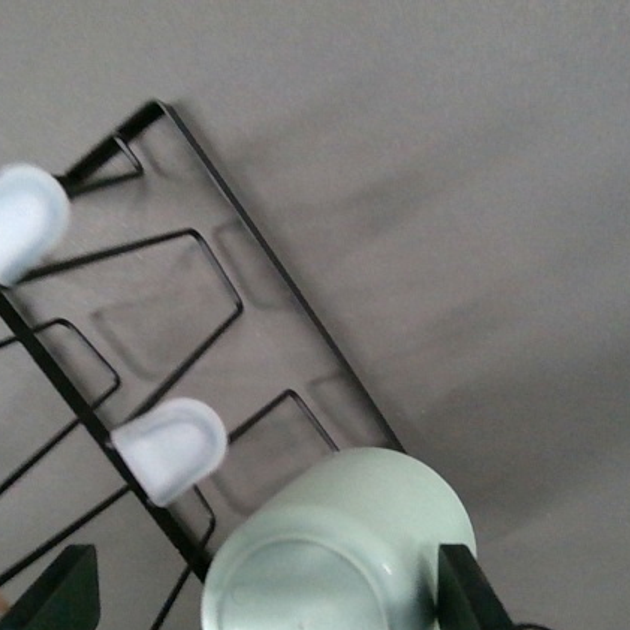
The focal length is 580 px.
(1) If a cloth is pulled across the picture starting from the left edge, which gets covered first: the blue-capped prong or the upside-down pale green cup?
Solution: The blue-capped prong.
(2) The blue-capped prong never gets reached by a sideways scan starting at the image centre if the scan goes which way, right or left?
Solution: Right.
(3) Reading the image from its top edge downward, does the upside-down pale green cup come before the blue-capped prong?
Solution: No.
